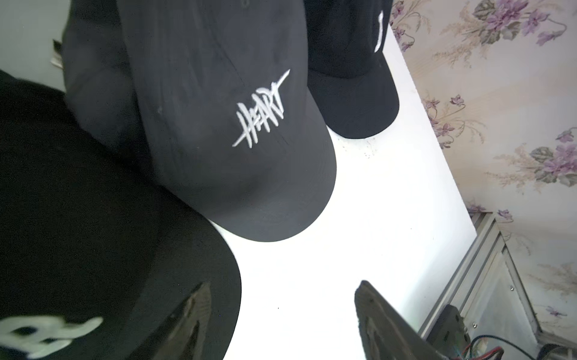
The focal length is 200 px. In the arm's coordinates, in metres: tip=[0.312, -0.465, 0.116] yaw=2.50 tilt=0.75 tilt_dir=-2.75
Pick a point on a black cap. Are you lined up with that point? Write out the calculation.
Black cap: at (351, 85)
Going straight down, the gripper lands at: (236, 252)
Gap right in the picture ≈ 0.135 m
Gap up in the picture ≈ 0.183 m
Picture right, in the arm's axes = (cos(yaw), sin(yaw)) = (cos(2.50), sin(2.50)) = (-0.801, 0.598)
Picture up, in the arm's axes = (-sin(yaw), cos(yaw)) = (-0.598, -0.801)
Move = gap right × picture right + gap up × picture up = 0.135 × (-0.801, 0.598) + 0.183 × (-0.598, -0.801) = (-0.218, -0.066) m
Target = tip + move = (0.312, -0.465) + (-0.218, -0.066) = (0.094, -0.531) m
Length of the move = √((-0.218)² + (-0.066)²) = 0.228 m
Lined up (within 0.02 m)? 0.228 ≥ 0.02, so no
